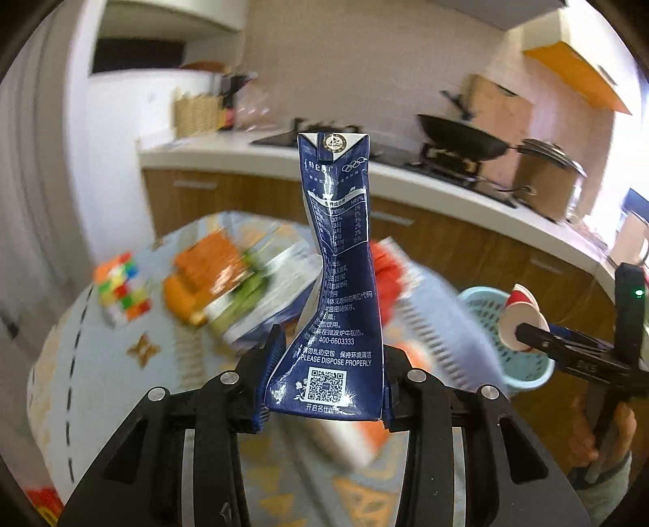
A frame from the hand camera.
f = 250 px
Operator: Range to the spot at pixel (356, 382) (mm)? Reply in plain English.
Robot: The spot at pixel (356, 382) is at a depth of 80 millimetres.
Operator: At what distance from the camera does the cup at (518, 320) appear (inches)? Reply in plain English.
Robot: The distance from the camera to the cup at (518, 320) is 7.1 inches.
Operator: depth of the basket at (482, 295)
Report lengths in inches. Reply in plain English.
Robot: The distance between the lens and the basket at (482, 295) is 19.5 inches.
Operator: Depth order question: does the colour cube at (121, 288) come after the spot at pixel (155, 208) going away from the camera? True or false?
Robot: false
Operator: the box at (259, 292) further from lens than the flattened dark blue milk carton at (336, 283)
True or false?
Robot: true
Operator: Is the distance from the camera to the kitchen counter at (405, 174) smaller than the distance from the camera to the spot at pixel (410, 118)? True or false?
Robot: true
